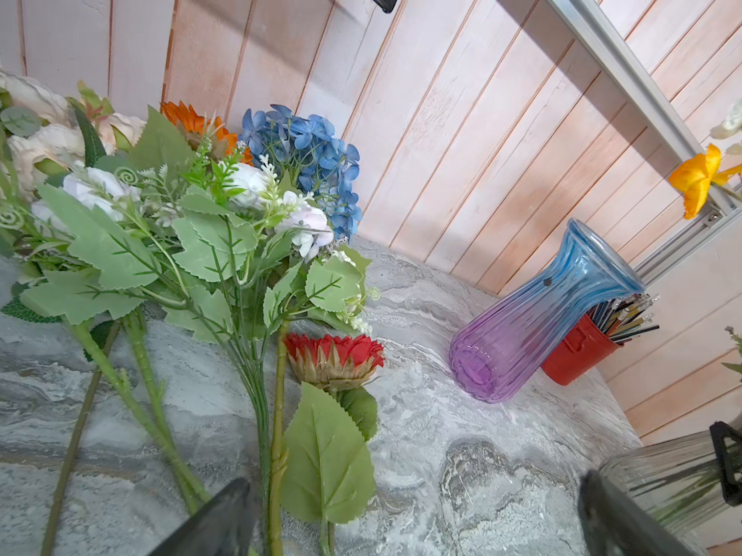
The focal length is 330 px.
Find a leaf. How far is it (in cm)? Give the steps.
Position in the image: (331, 474)
Edge pixels: (289, 451), (370, 456)
Apparent span = √((370 - 289)² + (456 - 451)²) = 81 px
Physical span ≈ 6.0 cm
Depth = focal length · physical span / apparent span = 330 · 6.0 / 81 = 24.4 cm
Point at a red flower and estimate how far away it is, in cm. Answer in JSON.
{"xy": [334, 362], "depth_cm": 26.6}
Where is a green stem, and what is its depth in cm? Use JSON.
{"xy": [115, 329], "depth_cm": 22.9}
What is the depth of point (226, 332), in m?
0.25
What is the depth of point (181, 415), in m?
0.23
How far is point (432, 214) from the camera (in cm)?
57.3
